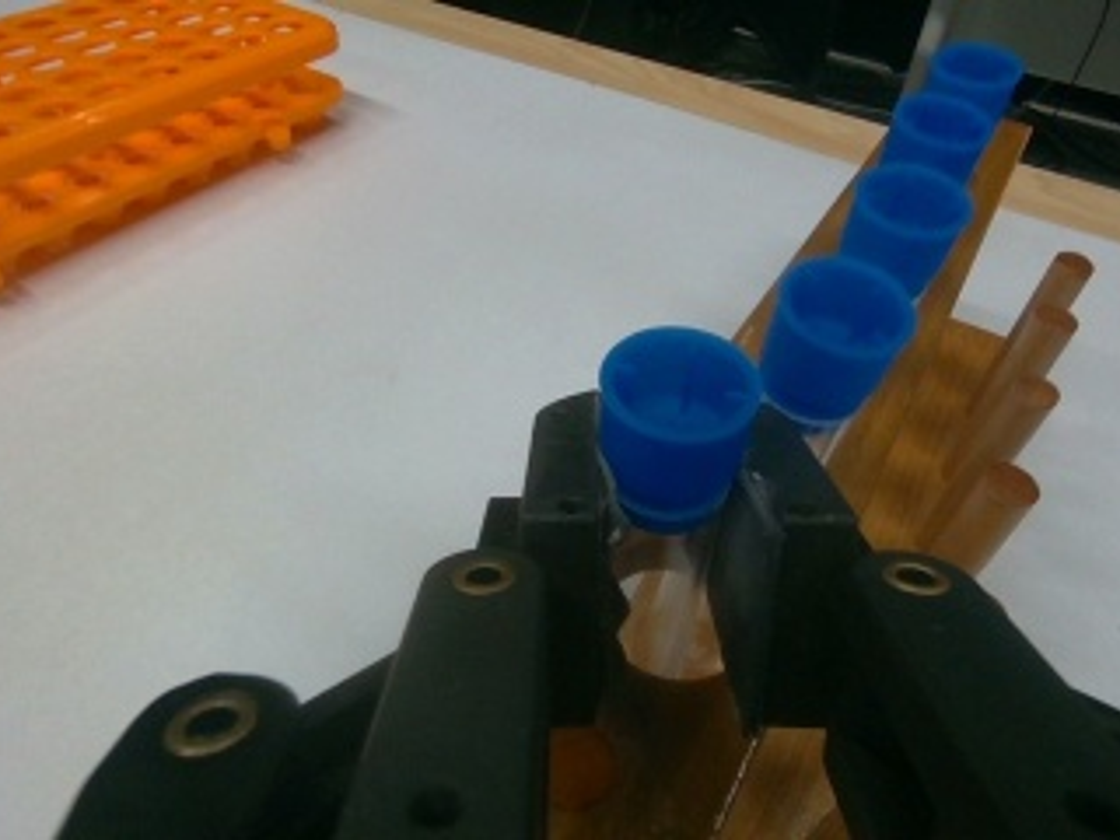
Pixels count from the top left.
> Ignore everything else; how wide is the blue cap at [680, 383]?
roughly 1.6cm
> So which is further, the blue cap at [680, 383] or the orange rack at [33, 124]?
the orange rack
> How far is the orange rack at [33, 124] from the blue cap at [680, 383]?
roughly 30.6cm
